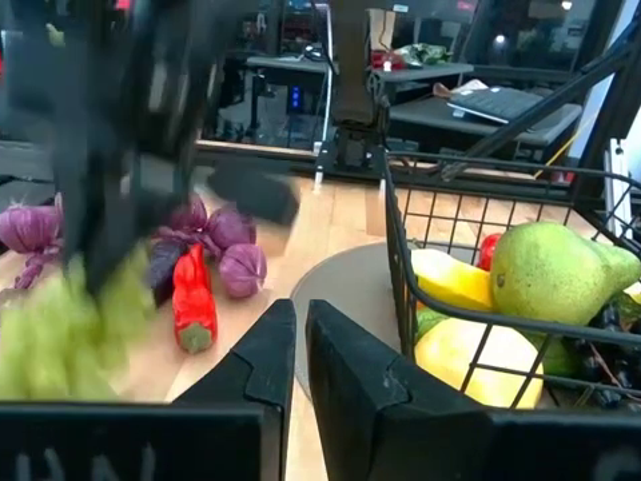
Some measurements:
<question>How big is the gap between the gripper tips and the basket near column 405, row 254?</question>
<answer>18.8 cm</answer>
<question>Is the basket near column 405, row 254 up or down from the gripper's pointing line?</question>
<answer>down</answer>
